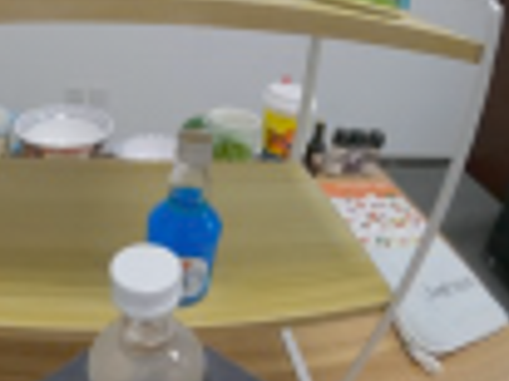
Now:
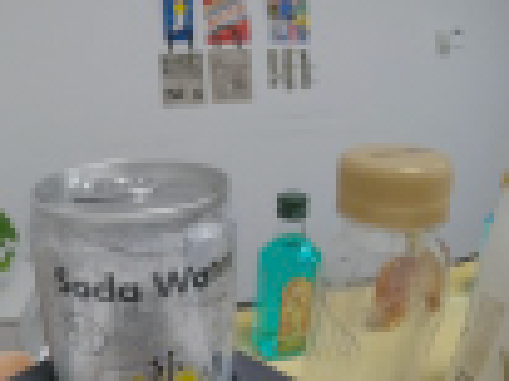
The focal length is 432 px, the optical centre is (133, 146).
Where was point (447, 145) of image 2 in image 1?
hidden
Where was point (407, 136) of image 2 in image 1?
hidden
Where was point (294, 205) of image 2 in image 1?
out of view
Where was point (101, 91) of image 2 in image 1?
out of view
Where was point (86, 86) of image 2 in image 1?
out of view
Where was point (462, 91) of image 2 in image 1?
out of view
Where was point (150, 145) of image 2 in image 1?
out of view
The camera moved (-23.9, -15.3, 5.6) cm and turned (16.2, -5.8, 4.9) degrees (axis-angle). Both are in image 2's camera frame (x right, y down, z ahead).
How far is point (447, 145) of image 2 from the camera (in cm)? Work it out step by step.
Same point in image 1: hidden, so can't triangulate
Estimated depth ≈ 194.6 cm
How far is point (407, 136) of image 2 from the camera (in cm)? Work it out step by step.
Same point in image 1: hidden, so can't triangulate
Estimated depth ≈ 193.9 cm
